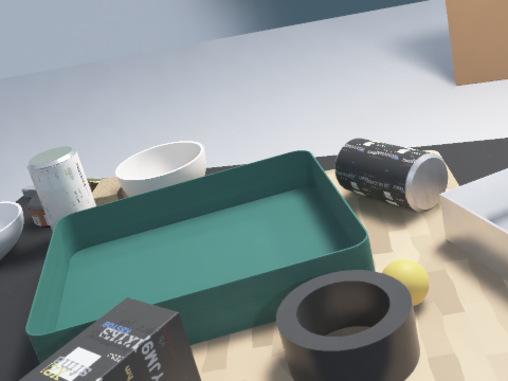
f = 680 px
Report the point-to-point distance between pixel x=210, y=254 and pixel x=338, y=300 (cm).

Around 22.9 cm.

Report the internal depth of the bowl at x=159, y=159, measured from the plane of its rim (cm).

Around 5.9 cm.

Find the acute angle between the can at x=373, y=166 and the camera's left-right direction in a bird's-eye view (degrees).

Around 54°.

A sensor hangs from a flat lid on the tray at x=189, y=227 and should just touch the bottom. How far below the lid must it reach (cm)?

Around 5.2 cm.

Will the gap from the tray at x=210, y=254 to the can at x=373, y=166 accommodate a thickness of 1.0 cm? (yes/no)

Yes.

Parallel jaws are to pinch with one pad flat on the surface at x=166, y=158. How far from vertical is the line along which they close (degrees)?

Around 77°.

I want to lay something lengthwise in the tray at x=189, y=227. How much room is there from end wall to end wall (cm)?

Around 32.9 cm.

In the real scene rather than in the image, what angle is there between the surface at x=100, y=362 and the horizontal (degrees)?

Around 0°.

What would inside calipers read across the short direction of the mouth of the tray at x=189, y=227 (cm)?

Around 27.3 cm.

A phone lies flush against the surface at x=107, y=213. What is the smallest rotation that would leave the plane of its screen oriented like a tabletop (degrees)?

Around 90°.

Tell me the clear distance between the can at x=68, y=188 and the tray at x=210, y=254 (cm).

Around 1.4 cm.

